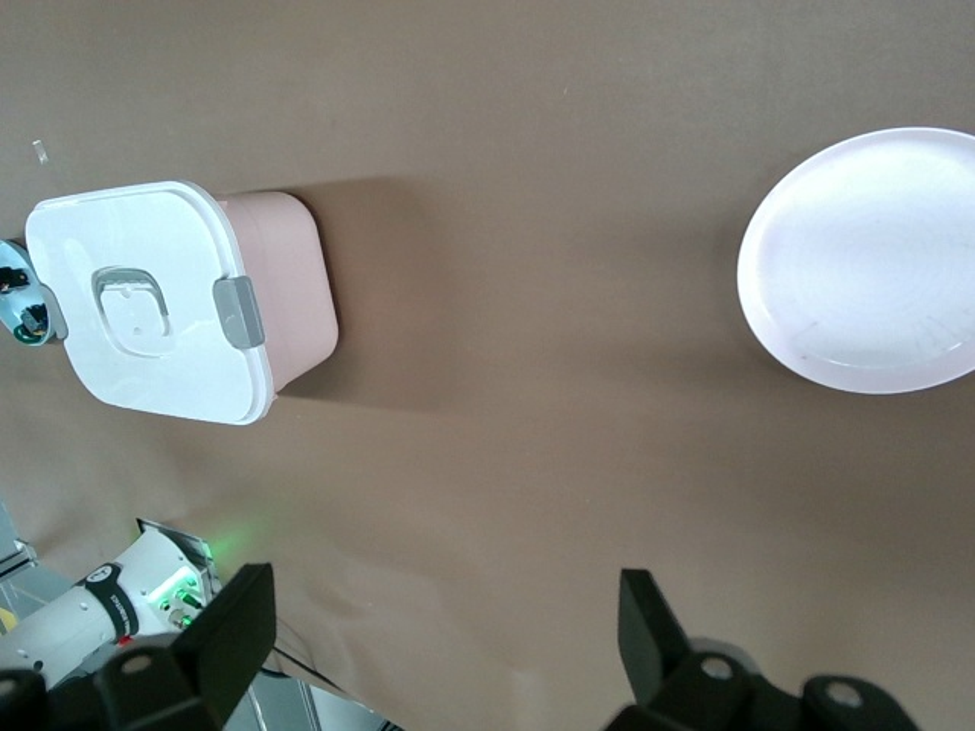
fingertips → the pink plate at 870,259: 40 centimeters
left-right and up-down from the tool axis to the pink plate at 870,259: 28 centimeters right, then 11 centimeters up
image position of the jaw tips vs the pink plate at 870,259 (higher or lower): lower
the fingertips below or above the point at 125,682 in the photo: above
